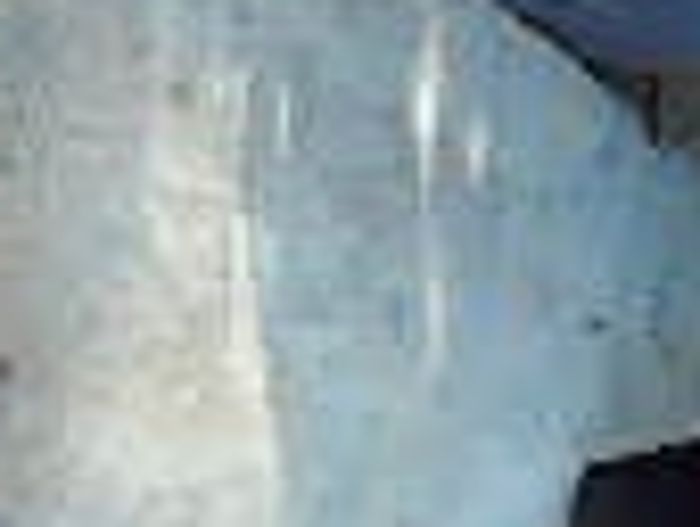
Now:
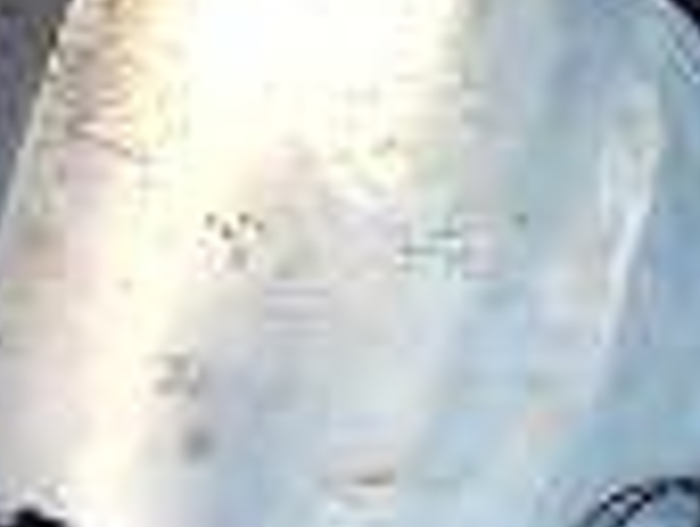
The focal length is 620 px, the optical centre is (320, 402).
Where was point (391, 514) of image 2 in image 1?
out of view
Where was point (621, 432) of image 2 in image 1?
out of view
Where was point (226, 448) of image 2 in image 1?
out of view
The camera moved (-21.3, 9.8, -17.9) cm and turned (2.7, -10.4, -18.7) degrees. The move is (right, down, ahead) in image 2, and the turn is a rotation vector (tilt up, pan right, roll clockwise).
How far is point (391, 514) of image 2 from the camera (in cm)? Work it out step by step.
In image 1: out of view, so can't triangulate
Estimated depth ~ 45.4 cm
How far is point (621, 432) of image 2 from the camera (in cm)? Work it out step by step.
In image 1: out of view, so can't triangulate
Estimated depth ~ 50.1 cm
